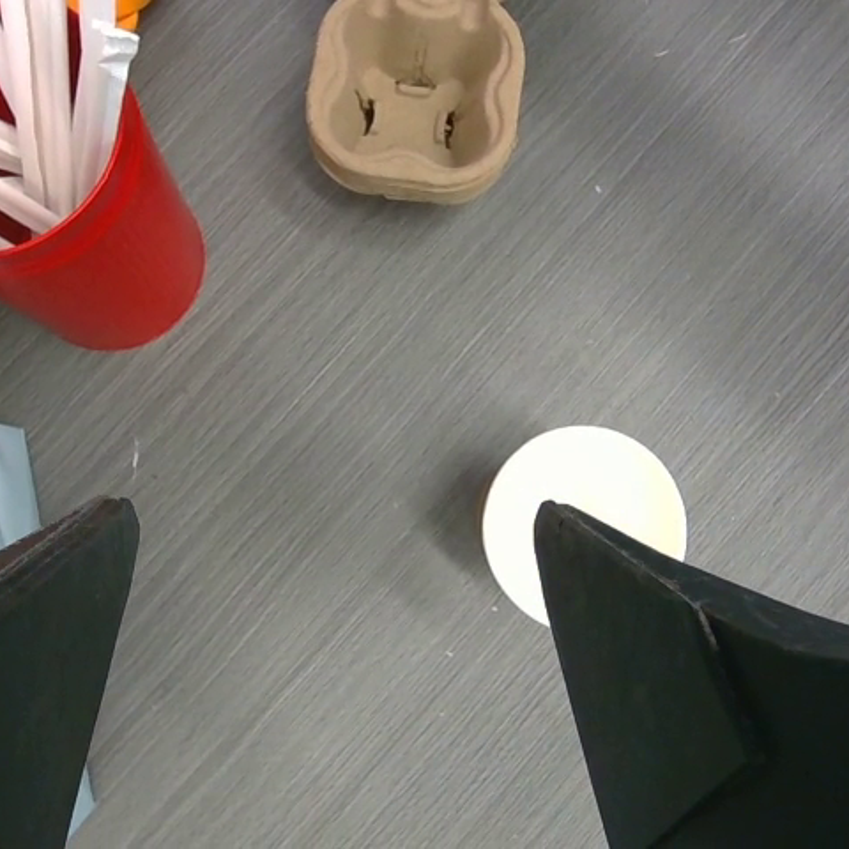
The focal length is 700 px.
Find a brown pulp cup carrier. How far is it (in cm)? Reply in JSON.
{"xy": [413, 101], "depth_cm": 38.5}
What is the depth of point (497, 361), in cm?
39.5
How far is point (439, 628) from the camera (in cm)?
38.1
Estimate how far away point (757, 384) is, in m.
0.396
